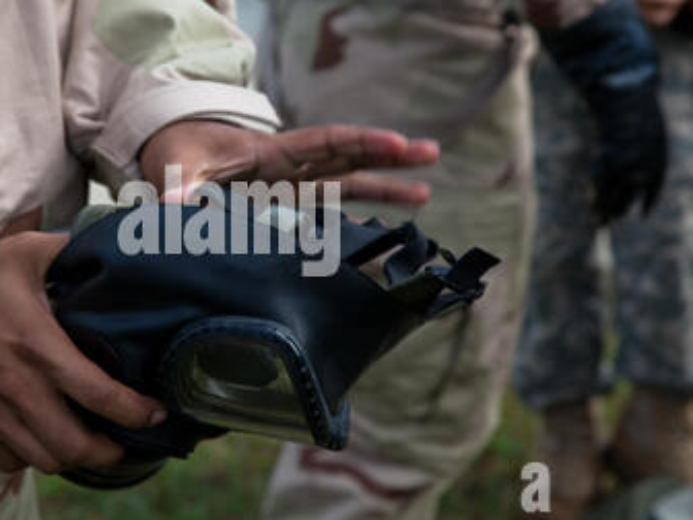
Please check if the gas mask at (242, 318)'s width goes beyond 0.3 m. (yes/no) No.
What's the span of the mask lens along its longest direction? 0.11 m.
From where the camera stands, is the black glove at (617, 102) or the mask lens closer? The mask lens.
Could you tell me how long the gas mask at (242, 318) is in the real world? 0.28 m.
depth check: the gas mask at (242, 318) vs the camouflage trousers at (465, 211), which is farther The camouflage trousers.
